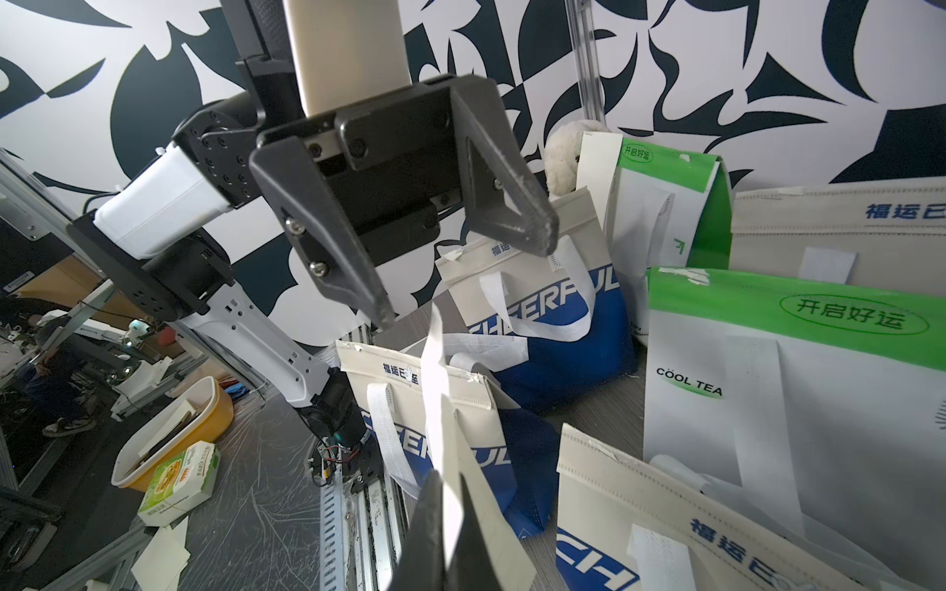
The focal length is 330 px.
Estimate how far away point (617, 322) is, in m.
0.411
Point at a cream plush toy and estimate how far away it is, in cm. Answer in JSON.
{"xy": [563, 146], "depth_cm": 60.7}
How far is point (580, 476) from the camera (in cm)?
19.9
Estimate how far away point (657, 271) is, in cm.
23.4
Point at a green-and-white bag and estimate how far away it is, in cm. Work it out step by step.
Position in the image: (796, 374)
Edges: (794, 534), (801, 280)
Span in pixels = sqrt((801 - 794)**2 + (534 - 280)**2) = 254 px
Real span ~ 13.9 cm
Distance from the camera = focal length * real span / span in pixels = 330 * 13.9 / 254 = 18.1 cm
